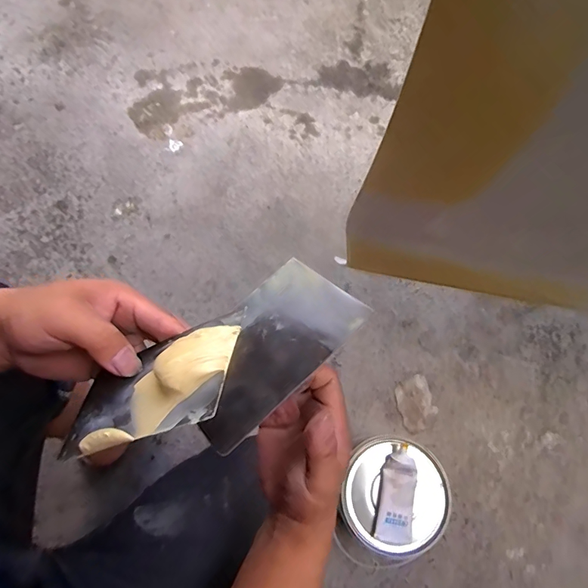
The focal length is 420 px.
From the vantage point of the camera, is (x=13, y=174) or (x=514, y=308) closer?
(x=514, y=308)

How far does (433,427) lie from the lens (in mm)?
804

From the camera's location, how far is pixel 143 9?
118.8 cm

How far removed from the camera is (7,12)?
1161mm

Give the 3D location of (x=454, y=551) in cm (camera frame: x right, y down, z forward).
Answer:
(28.5, 45.7, 75.5)

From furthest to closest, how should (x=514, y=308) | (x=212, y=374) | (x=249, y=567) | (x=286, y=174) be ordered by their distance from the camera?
(x=286, y=174)
(x=514, y=308)
(x=249, y=567)
(x=212, y=374)

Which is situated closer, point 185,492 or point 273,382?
point 273,382

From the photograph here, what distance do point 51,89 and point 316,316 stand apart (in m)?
1.16

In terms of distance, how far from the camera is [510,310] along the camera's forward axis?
34.61 inches

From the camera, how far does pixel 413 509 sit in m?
0.61

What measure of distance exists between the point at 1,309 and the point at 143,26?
1.18 meters

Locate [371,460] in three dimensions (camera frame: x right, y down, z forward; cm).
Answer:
(11.5, 24.7, 62.9)

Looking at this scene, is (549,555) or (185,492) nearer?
(185,492)

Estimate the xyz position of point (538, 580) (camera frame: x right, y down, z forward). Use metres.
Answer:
(0.425, 0.497, 0.741)

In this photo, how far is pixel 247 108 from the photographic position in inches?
41.63

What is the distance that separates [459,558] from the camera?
2.466ft

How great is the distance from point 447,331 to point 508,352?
0.12 metres

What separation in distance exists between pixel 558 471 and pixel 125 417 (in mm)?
833

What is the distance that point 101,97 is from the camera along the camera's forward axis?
3.496ft

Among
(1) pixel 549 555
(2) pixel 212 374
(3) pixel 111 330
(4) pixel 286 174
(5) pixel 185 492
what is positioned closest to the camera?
(2) pixel 212 374

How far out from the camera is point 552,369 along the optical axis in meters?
0.84

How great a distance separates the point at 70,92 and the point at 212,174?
46.6cm

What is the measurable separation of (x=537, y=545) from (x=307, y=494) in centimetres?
69.7
